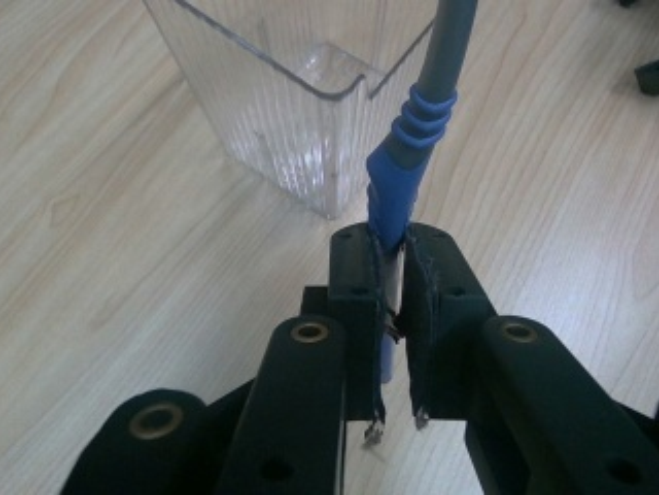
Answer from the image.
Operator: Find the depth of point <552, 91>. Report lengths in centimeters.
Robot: Approximately 26.8 cm
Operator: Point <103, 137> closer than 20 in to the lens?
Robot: Yes
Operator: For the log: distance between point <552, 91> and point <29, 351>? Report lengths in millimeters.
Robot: Approximately 321 mm
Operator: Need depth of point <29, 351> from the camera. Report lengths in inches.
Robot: Approximately 8.7 in
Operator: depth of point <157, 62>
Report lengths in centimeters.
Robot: Approximately 28.0 cm
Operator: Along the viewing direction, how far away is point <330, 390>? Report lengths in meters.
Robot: Approximately 0.061 m
